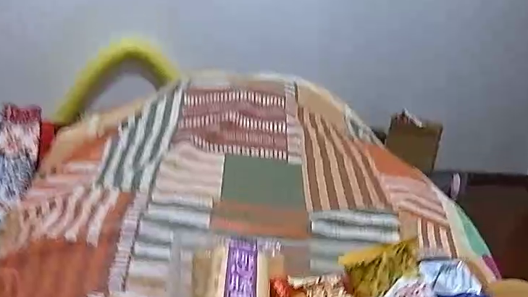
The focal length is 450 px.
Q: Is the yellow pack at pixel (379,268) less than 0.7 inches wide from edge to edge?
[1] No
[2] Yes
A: [1] No
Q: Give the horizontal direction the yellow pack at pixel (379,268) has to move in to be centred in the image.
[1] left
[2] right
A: [1] left
